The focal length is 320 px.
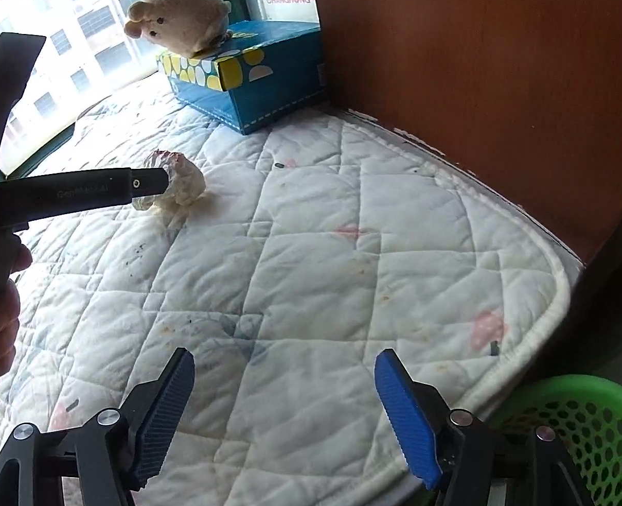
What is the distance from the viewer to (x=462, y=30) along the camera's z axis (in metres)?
0.155

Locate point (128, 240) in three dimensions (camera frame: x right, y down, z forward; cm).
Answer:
(-15.9, -1.3, 24.6)

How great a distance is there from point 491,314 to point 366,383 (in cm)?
8.2

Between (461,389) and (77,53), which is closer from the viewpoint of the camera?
(461,389)

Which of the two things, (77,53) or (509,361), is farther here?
(77,53)

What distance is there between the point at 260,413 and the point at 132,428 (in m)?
0.093

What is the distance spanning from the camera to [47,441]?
5.2cm

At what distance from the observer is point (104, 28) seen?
0.428 metres

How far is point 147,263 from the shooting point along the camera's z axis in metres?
0.224

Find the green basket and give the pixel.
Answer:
(610, 459)

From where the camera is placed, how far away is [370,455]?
12.7 cm

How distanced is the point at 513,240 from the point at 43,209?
0.888ft

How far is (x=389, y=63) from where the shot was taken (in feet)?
0.751

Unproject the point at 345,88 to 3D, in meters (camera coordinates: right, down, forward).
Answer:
(0.039, -0.170, 0.295)

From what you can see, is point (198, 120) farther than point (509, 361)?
Yes

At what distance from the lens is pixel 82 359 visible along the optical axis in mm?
180

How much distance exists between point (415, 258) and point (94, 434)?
18.4 cm

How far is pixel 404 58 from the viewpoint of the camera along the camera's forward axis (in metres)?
0.213
